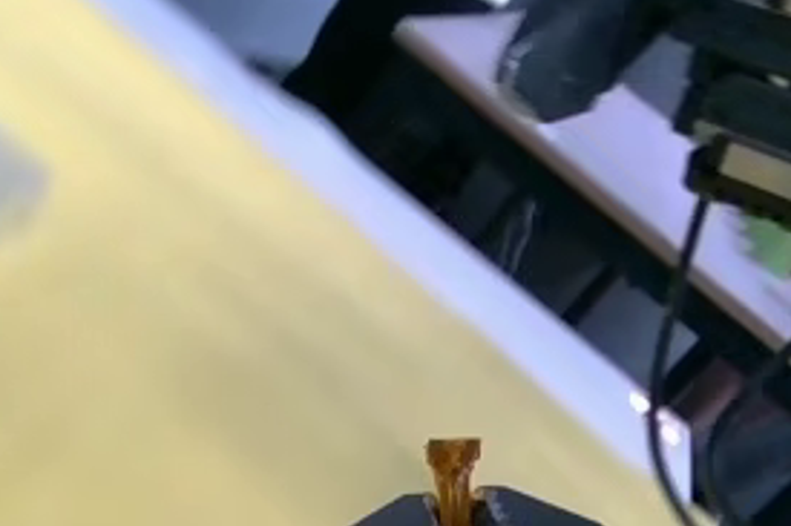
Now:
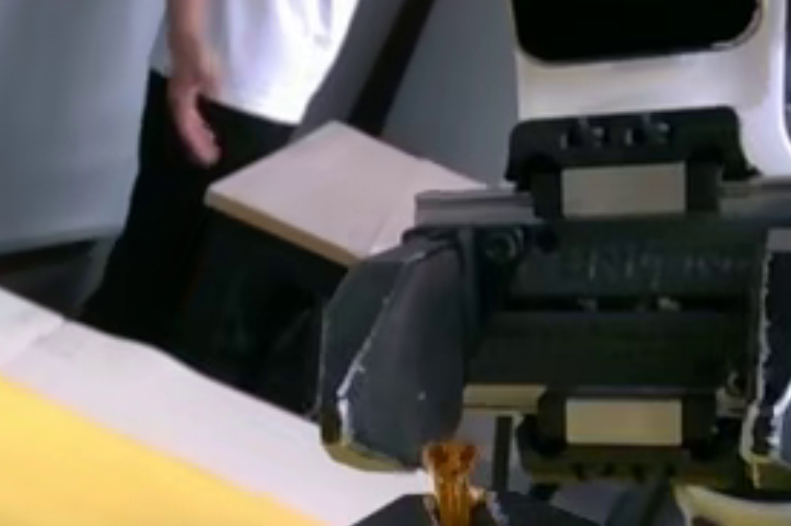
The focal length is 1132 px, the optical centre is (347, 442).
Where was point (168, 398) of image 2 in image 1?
[329, 154]
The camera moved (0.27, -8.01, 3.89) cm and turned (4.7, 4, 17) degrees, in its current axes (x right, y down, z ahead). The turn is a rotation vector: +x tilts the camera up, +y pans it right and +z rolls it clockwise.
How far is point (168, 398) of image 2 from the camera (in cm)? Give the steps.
Match in image 1: (329, 154)
Lens distortion: small
Without the rotation = (329, 154) rotated by (-4.7, -4, -17) degrees = (183, 277)
Parallax in y = 277 - 398 = -121 px
Pixels from centre = 277 - 442 = -165 px
Depth = (focal length · move down - pixels from centre · move ahead) / parallax = (1132 · (-8.01) - (-165) · 3.89) / (-121) = (-9067.32 - (-641.85)) / (-121) = -8425.47 / (-121) = 69.6 cm
